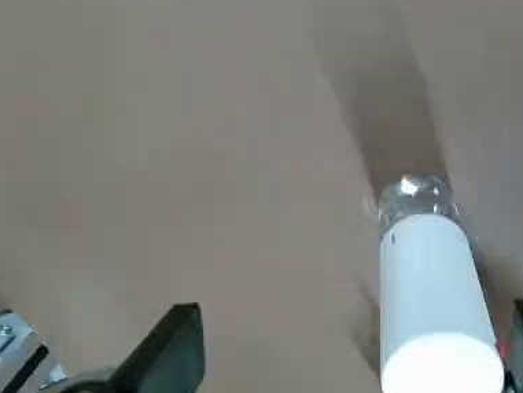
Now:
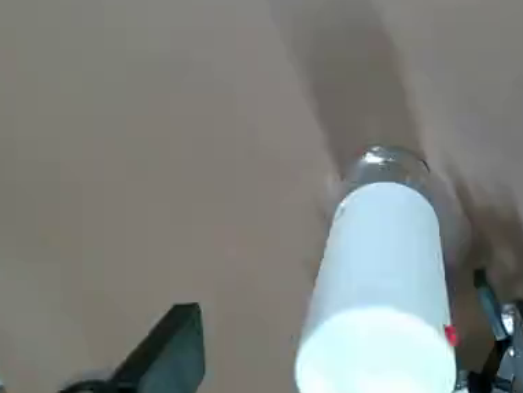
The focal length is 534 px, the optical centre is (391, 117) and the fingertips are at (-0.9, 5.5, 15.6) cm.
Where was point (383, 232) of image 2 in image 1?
[435, 263]
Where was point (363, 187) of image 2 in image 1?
[407, 218]
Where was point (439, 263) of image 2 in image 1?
[478, 286]
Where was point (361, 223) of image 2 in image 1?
[415, 253]
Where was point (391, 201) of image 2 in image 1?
[435, 232]
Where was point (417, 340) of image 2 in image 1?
[475, 355]
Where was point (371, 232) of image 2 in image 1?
[425, 263]
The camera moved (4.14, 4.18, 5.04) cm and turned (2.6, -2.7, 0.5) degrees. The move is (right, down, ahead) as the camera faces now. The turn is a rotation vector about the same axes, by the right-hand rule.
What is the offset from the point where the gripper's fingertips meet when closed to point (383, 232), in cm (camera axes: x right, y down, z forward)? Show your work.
Same point in image 1: (435, 263)
Lens distortion: small
Corrected for the turn = (435, 263) rotated by (-2.6, 2.7, -0.5) degrees = (463, 290)
Disparity in x = 463 − 383 = 80 px
Pixels from centre = 463 − 391 = 72 px
Depth = (focal length × move right − pixels from centre × move ahead) / disparity = (534 × 4.14 − 72 × 5.04) / 80 = (2210.76 − 362.88) / 80 = 1847.88 / 80 = 23.1 cm
Right of the camera = (x − centre x) × depth / focal length = (383 − 391) × 23.1 / 534 = -0.3 cm
Down from the camera = (y − centre y) × depth / focal length = (232 − 117) × 23.1 / 534 = 5.0 cm
From the fingertips = (right, down, depth) − fingertips = (-0.3, 5.0, 23.1) − (-0.9, 5.5, 15.6) = (0.6, -0.5, 7.5) cm
Is that point where the fingertips would close? no
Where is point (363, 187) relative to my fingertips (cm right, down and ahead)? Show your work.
Same point in image 1: (407, 218)
Lens distortion: small
Corrected for the turn = (407, 218) rotated by (-2.6, 2.7, -0.5) degrees = (434, 243)
Disparity in x = 434 − 363 = 71 px
Pixels from centre = 434 − 391 = 43 px
Depth = (focal length × move right − pixels from centre × move ahead) / disparity = (534 × 4.14 − 43 × 5.04) / 71 = (2210.76 − 216.72) / 71 = 1994.04 / 71 = 28.1 cm
Right of the camera = (x − centre x) × depth / focal length = (363 − 391) × 28.1 / 534 = -1.5 cm
Down from the camera = (y − centre y) × depth / focal length = (187 − 117) × 28.1 / 534 = 3.7 cm
From the fingertips = (right, down, depth) − fingertips = (-1.5, 3.7, 28.1) − (-0.9, 5.5, 15.6) = (-0.6, -1.8, 12.5) cm
Is that point where the fingertips would close? no
